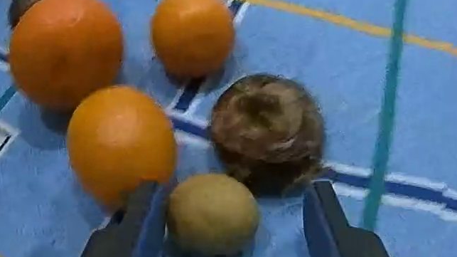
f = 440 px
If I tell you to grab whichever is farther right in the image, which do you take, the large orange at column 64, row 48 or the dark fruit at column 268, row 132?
the dark fruit
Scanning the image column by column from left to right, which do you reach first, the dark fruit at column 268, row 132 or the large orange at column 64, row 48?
the large orange
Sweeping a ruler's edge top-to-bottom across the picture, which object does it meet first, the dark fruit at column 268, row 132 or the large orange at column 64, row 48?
the large orange
